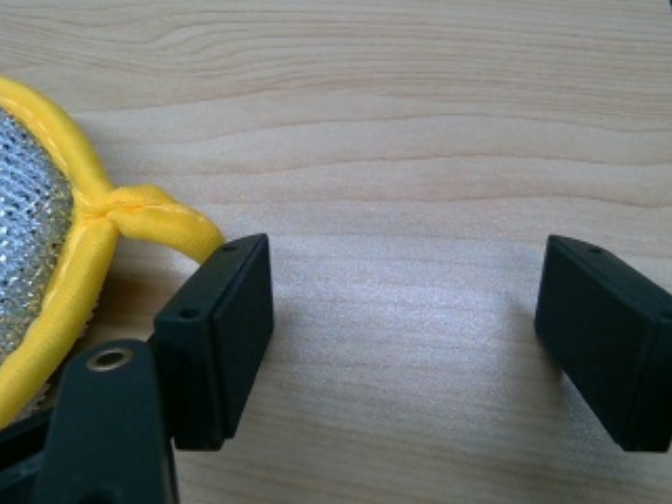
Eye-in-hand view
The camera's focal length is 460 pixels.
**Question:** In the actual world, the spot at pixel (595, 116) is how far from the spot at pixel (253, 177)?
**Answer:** 10 cm

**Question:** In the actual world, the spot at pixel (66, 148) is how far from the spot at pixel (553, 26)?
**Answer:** 15 cm

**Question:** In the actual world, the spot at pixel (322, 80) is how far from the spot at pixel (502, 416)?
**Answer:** 11 cm

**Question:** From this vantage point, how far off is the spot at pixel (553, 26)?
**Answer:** 15 cm

